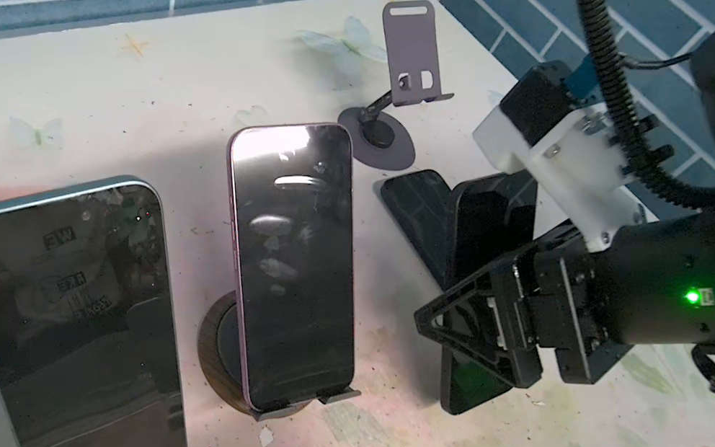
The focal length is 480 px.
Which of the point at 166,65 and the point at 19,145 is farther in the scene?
the point at 166,65

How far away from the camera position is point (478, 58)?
0.72 meters

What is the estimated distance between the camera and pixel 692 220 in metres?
0.25

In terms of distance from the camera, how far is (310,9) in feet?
2.02

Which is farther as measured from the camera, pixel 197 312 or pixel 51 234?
pixel 197 312

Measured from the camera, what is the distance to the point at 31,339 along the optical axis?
0.476ft

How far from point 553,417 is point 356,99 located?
13.39 inches

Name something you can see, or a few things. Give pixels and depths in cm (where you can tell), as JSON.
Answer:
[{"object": "round wooden stand", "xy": [216, 350], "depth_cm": 30.4}, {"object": "black phone", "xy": [487, 238]}]

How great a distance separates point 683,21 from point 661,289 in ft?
1.69

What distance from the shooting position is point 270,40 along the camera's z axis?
21.59 inches

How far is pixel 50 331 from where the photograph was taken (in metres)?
0.15

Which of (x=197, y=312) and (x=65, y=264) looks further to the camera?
(x=197, y=312)

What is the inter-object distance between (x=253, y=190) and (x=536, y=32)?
2.013ft

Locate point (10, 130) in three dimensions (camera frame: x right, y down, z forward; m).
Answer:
(-0.272, -0.071, 0.340)

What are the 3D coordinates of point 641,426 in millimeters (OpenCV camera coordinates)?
(227, 161, 448)

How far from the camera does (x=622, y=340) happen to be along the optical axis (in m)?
0.26

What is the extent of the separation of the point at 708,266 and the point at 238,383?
0.773 ft

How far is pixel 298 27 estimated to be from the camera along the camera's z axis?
1.915ft
